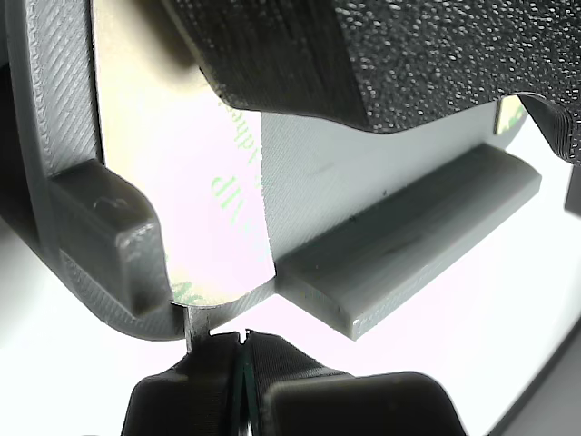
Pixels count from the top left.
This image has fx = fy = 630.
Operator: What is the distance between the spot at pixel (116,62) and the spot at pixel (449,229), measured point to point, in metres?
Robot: Around 0.09 m.
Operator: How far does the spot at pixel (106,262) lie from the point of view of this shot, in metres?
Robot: Approximately 0.07 m.
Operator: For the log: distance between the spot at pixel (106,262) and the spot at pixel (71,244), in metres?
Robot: About 0.01 m, straight-line.
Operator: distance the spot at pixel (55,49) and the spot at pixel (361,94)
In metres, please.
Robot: I'd say 0.04 m.
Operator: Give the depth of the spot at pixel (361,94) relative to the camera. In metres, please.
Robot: Roughly 0.07 m from the viewpoint.
